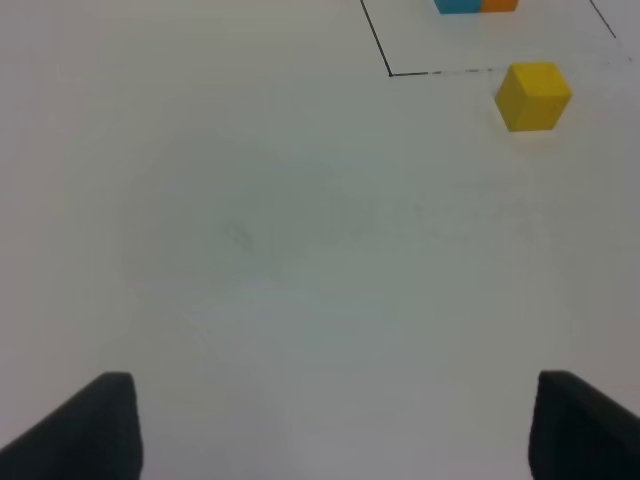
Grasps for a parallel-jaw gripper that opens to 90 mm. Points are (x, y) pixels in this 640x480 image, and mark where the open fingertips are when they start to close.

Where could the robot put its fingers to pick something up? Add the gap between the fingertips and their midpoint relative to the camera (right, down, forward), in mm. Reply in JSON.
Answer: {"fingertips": [[479, 94], [575, 120]], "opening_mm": 81, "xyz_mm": [168, -113, 508]}

